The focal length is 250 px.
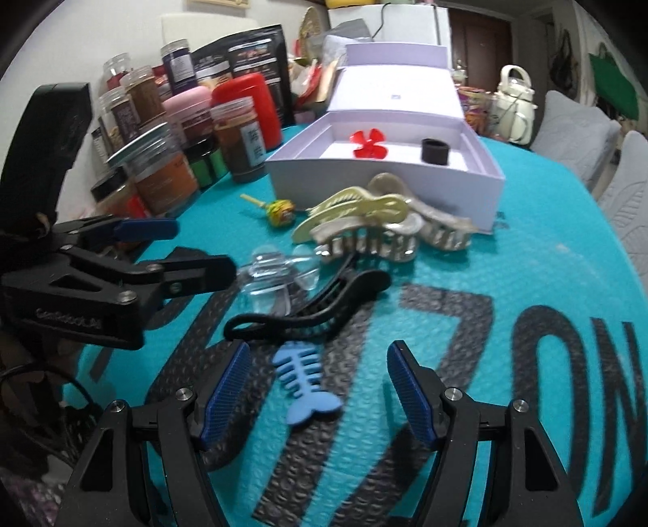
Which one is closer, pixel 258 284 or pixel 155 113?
pixel 258 284

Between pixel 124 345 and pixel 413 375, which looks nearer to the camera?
pixel 124 345

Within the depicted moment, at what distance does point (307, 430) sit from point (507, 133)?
1.892ft

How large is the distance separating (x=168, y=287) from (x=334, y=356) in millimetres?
97

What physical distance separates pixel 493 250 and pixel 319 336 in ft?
0.537

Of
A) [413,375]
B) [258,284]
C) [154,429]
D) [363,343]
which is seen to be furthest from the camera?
[258,284]

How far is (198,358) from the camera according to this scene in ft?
0.491

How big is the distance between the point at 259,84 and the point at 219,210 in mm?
246

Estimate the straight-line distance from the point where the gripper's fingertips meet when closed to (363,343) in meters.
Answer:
0.030

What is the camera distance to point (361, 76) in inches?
14.60

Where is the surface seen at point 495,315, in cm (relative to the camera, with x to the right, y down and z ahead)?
(12.1, 2.6, 13.8)

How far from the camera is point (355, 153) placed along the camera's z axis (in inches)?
12.02

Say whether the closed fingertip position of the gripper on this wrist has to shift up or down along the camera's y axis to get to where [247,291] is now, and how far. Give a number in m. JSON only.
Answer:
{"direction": "up", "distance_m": 0.025}

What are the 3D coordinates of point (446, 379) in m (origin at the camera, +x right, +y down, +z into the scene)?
(0.072, 0.058, 0.119)

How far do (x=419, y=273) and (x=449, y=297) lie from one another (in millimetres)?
29

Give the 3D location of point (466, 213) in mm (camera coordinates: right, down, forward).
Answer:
(129, -55, 185)

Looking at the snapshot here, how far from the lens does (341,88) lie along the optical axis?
365 mm

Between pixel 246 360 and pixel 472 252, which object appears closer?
pixel 246 360

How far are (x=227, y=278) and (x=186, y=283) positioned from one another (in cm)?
2.7

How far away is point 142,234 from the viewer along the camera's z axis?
161 mm

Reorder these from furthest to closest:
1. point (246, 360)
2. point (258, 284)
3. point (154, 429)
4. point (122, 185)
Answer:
1. point (122, 185)
2. point (258, 284)
3. point (246, 360)
4. point (154, 429)

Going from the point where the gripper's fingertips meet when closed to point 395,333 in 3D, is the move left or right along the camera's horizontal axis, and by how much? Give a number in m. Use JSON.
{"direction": "right", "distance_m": 0.046}

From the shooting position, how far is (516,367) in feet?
0.365

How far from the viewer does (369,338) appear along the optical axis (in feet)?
0.478

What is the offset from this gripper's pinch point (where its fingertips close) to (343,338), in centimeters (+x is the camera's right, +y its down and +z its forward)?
(1.4, 0.1, 1.9)

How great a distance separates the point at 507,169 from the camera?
10.54 inches

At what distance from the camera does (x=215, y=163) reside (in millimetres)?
338
